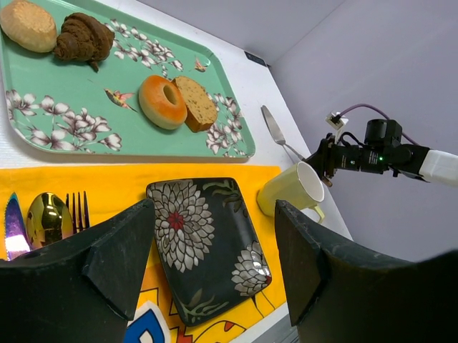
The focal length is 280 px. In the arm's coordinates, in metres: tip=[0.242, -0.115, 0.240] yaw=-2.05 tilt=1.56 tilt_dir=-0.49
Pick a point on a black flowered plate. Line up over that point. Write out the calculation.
Black flowered plate: at (210, 251)
Where the gripper would land: (74, 292)
Error right in the image ≈ 0.169 m
Error up in the image ≈ 0.091 m
Image right, in the arm's axes = (cos(yaw), sin(yaw)) = (cos(-2.05), sin(-2.05)) = (-0.461, -0.887)
Image up, in the arm's axes = (-sin(yaw), cos(yaw)) = (0.887, -0.461)
Move = error right × image right + error up × image up = 0.169 × (-0.461, -0.887) + 0.091 × (0.887, -0.461) = (0.003, -0.192) m
Target = tip + move = (0.242, -0.115) + (0.003, -0.192) = (0.245, -0.307) m
Distance to move = √(0.003² + (-0.192)²) = 0.192 m
Lined up before the move (within 0.02 m)? 0.192 ≥ 0.02, so no
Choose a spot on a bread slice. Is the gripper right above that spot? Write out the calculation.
Bread slice: at (202, 114)
Where the gripper would land: (74, 292)
Error right in the image ≈ 0.116 m
Error up in the image ≈ 0.340 m
Image right, in the arm's axes = (cos(yaw), sin(yaw)) = (cos(-2.05), sin(-2.05)) = (-0.461, -0.887)
Image up, in the arm's axes = (-sin(yaw), cos(yaw)) = (0.887, -0.461)
Move = error right × image right + error up × image up = 0.116 × (-0.461, -0.887) + 0.340 × (0.887, -0.461) = (0.248, -0.260) m
Target = tip + move = (0.242, -0.115) + (0.248, -0.260) = (0.490, -0.375) m
Distance to move = √(0.248² + (-0.260)²) = 0.359 m
Lined up (within 0.02 m)? 0.359 ≥ 0.02, so no
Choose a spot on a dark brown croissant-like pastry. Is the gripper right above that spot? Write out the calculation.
Dark brown croissant-like pastry: at (84, 39)
Where the gripper would land: (74, 292)
Error right in the image ≈ -0.106 m (as if seen from straight overhead; perspective puts the point's pixel right of the landing spot)
Error up in the image ≈ 0.315 m
Image right, in the arm's axes = (cos(yaw), sin(yaw)) = (cos(-2.05), sin(-2.05)) = (-0.461, -0.887)
Image up, in the arm's axes = (-sin(yaw), cos(yaw)) = (0.887, -0.461)
Move = error right × image right + error up × image up = -0.106 × (-0.461, -0.887) + 0.315 × (0.887, -0.461) = (0.328, -0.051) m
Target = tip + move = (0.242, -0.115) + (0.328, -0.051) = (0.570, -0.166) m
Distance to move = √(0.328² + (-0.051)²) = 0.332 m
Lined up (within 0.02 m)? 0.332 ≥ 0.02, so no
